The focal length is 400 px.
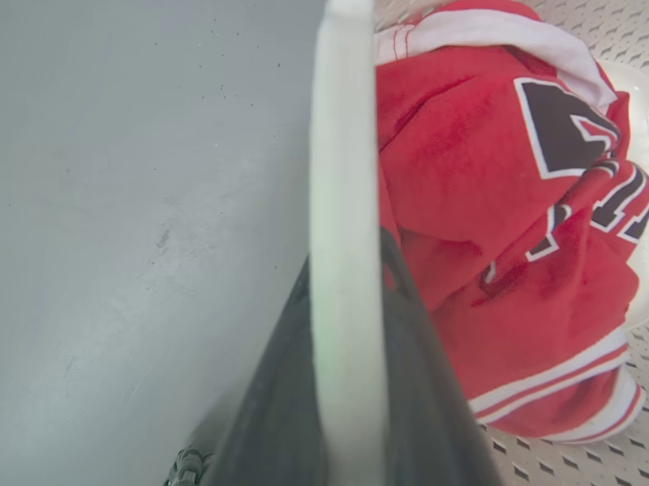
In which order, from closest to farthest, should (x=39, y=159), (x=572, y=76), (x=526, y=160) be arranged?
1. (x=526, y=160)
2. (x=572, y=76)
3. (x=39, y=159)

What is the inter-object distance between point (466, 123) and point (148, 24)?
0.40m

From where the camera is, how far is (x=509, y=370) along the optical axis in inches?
6.47

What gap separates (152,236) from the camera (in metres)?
0.42

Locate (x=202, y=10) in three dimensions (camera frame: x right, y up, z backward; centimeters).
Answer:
(-13.1, 25.0, -42.0)

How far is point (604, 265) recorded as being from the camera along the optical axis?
16.8 cm

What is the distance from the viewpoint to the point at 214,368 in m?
0.44

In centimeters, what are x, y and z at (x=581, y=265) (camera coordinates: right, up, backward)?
(10.6, -1.0, -15.5)

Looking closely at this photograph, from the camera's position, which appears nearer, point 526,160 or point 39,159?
point 526,160

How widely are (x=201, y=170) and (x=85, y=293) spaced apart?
0.17 metres

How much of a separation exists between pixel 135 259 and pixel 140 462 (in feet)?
0.70

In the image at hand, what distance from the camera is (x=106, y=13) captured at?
1.359ft

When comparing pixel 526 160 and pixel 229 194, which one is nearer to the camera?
pixel 526 160

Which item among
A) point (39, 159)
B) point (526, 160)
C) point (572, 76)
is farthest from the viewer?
point (39, 159)

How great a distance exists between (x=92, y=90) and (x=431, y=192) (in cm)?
40.9

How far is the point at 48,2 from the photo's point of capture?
1.341ft

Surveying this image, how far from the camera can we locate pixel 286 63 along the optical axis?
16.58 inches

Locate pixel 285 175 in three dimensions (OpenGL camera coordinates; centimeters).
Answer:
(-4.2, 7.3, -43.0)

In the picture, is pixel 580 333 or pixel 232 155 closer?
pixel 580 333

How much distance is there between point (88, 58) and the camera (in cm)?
41.7

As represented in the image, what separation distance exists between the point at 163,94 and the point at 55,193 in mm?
146

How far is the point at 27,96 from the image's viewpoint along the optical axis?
16.35 inches

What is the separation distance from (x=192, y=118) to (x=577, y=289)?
0.39m
